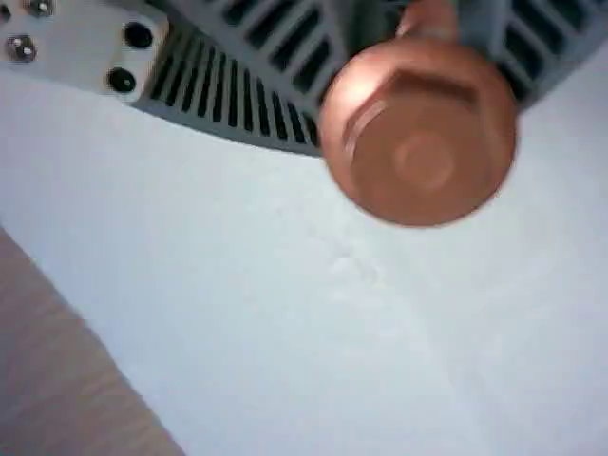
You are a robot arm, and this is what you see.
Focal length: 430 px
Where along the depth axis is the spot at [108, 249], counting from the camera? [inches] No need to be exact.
12 in.
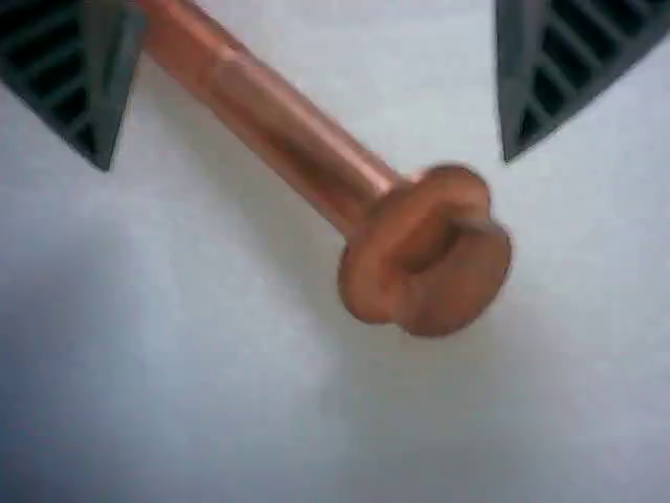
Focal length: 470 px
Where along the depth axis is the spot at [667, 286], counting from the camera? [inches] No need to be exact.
5 in.
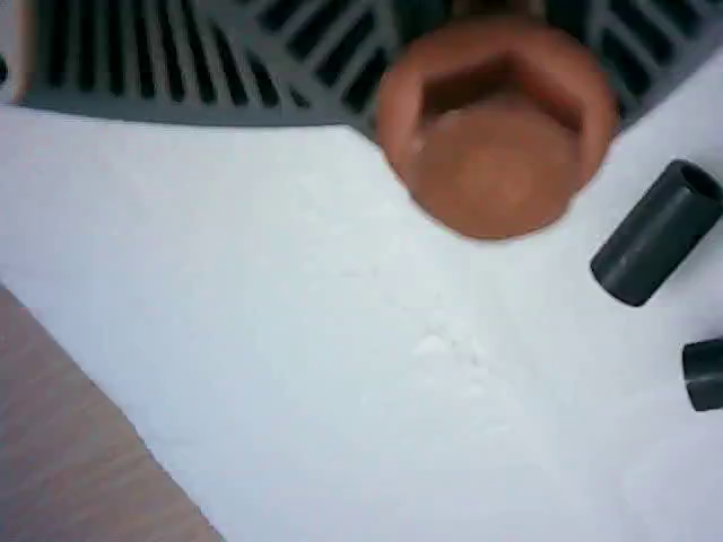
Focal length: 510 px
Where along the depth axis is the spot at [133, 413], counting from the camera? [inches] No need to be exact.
9 in.
